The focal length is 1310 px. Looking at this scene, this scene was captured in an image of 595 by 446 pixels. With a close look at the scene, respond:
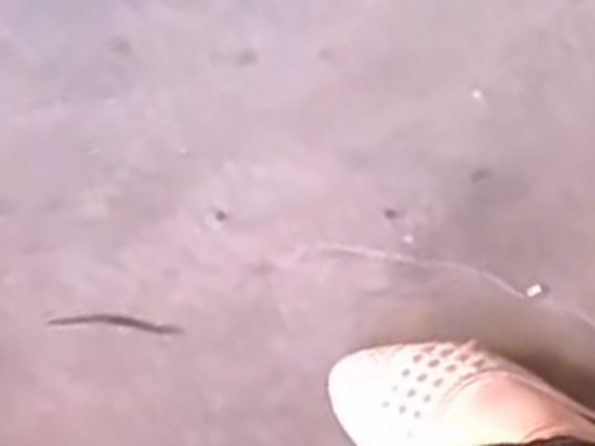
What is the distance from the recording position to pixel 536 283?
0.824 m

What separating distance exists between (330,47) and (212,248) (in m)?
0.171

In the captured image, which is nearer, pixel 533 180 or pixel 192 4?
pixel 533 180

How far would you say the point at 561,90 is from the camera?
883mm

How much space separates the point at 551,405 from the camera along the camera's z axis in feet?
2.400

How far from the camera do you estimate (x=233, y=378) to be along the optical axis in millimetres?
820

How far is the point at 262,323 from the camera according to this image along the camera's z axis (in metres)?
0.836

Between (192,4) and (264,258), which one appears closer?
(264,258)

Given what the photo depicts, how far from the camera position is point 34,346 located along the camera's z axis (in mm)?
850

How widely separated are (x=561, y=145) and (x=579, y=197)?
41 mm

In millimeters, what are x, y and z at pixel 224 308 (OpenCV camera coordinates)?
(-46, 55, 846)

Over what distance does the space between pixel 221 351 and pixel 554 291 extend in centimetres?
21.4

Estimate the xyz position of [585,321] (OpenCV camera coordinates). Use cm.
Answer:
(18.0, 6.2, 80.9)

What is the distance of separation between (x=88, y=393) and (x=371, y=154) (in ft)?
0.785

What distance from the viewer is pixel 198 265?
86.3cm

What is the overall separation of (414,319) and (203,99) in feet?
0.749

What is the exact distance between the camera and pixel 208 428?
2.639 ft

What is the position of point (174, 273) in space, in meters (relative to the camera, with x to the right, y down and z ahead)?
(-0.079, 0.033, 0.863)

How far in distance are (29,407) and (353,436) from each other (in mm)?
211

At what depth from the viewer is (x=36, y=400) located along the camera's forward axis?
32.82 inches
